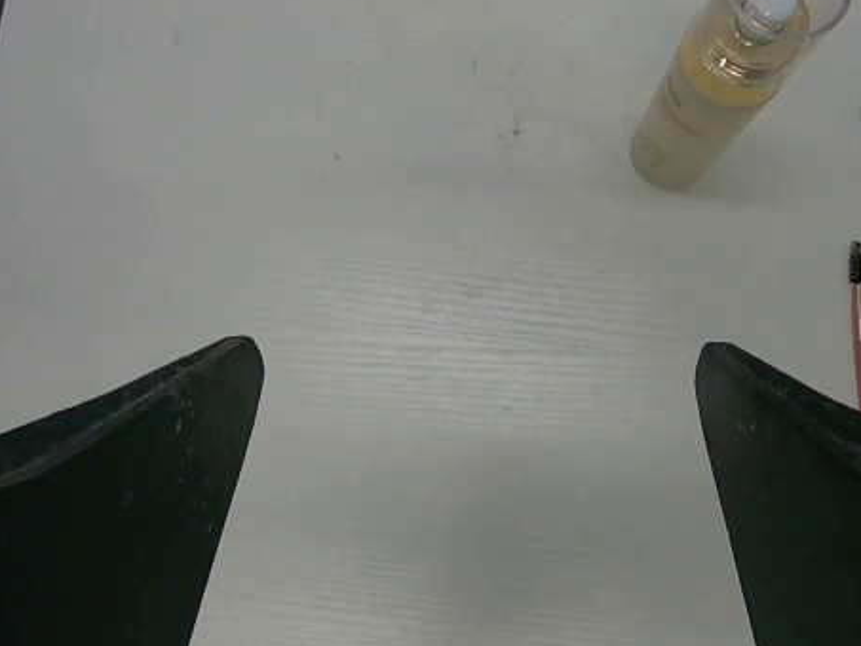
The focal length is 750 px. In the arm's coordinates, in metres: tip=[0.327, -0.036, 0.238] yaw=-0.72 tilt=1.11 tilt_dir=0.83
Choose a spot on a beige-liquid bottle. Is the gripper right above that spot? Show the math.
Beige-liquid bottle: at (751, 35)
Going straight down, the gripper lands at: (480, 405)
Gap right in the image ≈ 0.089 m
Gap up in the image ≈ 0.114 m
Image right, in the arm's axes = (cos(yaw), sin(yaw)) = (cos(-0.72), sin(-0.72)) = (0.752, -0.659)
Image up, in the arm's axes = (-sin(yaw), cos(yaw)) = (0.659, 0.752)
Move = gap right × image right + gap up × image up = 0.089 × (0.752, -0.659) + 0.114 × (0.659, 0.752) = (0.142, 0.027) m
Target = tip + move = (0.327, -0.036) + (0.142, 0.027) = (0.469, -0.009) m
Distance to move = √(0.142² + 0.027²) = 0.145 m
Lined up (within 0.02 m)? 0.145 ≥ 0.02, so no
